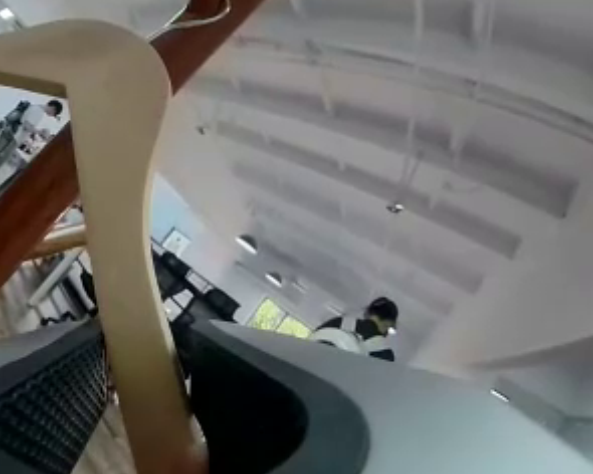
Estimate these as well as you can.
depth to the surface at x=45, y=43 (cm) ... 7.4
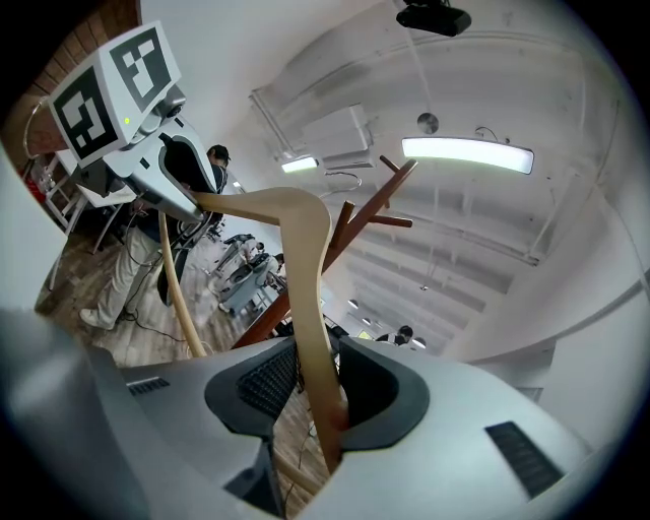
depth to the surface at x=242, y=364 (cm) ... 6.4
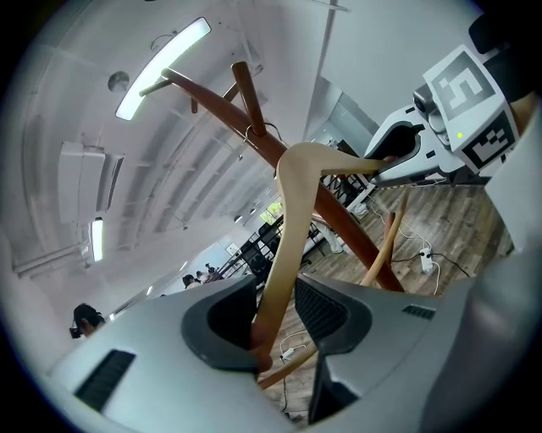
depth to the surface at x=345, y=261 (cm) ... 167.2
